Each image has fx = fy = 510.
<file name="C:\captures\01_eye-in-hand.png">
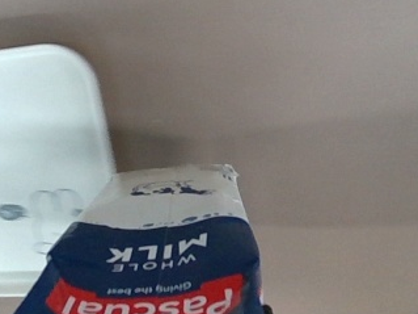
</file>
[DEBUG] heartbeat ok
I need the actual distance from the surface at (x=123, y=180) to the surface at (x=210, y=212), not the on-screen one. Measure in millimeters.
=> 81
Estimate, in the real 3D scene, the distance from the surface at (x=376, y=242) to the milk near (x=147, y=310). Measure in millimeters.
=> 299
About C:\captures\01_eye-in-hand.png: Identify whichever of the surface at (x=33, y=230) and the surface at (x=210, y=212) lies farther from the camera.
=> surface at (x=33, y=230)
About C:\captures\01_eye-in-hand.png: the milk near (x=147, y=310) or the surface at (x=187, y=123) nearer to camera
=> milk near (x=147, y=310)
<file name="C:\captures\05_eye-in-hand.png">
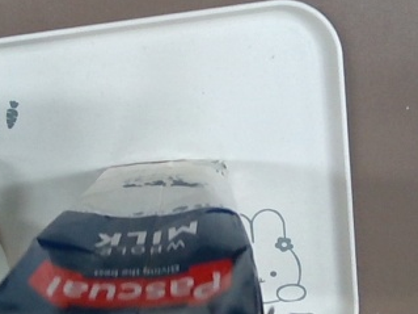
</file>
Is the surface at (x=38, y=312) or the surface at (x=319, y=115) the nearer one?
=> surface at (x=38, y=312)
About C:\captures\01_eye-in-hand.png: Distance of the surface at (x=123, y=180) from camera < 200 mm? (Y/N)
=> N
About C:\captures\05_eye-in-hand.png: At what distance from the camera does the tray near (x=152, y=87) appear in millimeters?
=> 291
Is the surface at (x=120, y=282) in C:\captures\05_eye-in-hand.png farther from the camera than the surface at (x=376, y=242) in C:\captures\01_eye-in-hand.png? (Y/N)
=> N
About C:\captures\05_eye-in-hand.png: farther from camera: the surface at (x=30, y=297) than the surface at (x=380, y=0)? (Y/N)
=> N
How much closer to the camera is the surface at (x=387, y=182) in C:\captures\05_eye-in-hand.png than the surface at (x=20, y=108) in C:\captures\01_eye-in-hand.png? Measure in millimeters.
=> 76
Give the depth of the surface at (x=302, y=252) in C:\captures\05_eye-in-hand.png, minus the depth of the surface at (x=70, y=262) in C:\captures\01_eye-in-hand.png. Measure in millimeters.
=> 145
